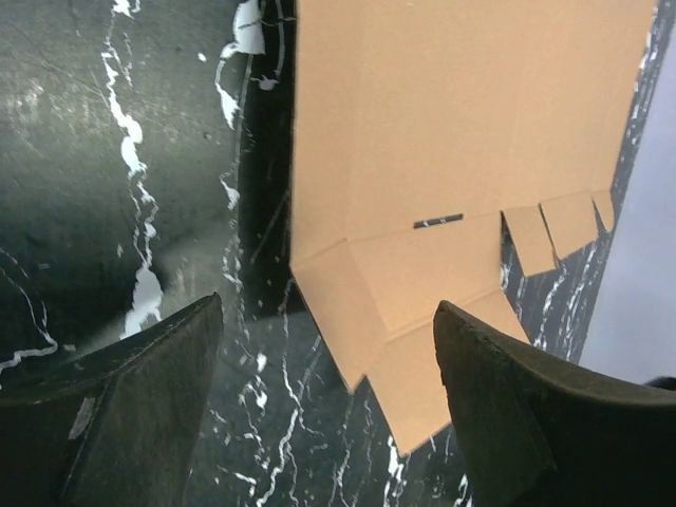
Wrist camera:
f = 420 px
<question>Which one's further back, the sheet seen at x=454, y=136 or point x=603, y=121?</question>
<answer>Point x=603, y=121</answer>
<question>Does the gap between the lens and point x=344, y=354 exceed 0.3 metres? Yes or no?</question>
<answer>No</answer>
